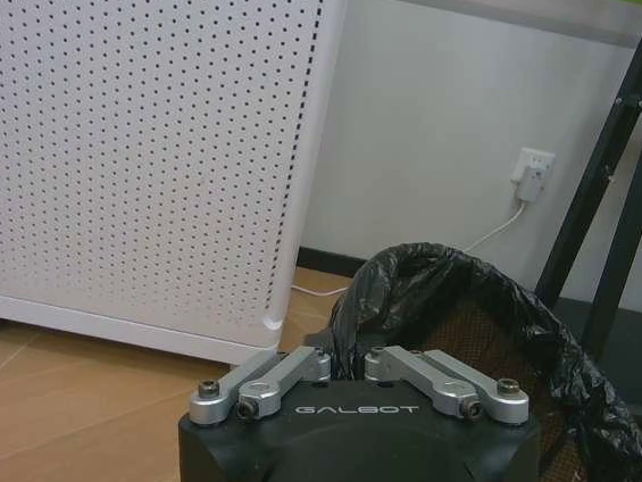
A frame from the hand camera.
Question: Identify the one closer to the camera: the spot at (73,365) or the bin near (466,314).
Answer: the bin near (466,314)

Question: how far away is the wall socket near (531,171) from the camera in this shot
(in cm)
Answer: 107.4cm

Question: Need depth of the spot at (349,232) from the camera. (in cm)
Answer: 117.8cm

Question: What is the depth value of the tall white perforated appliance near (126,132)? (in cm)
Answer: 59.0cm

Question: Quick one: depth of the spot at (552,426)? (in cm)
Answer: 28.5cm

